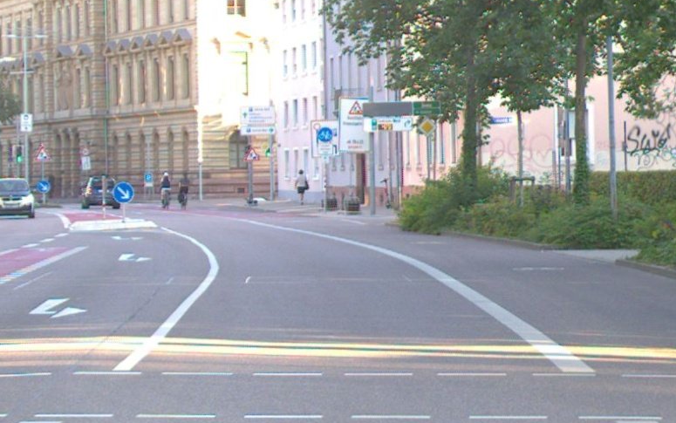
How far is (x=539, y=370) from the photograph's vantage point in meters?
22.8

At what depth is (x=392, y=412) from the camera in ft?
62.1

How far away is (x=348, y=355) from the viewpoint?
24688mm

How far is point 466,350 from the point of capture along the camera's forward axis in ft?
83.3

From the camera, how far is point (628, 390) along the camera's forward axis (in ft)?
68.1

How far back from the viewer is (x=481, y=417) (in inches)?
729
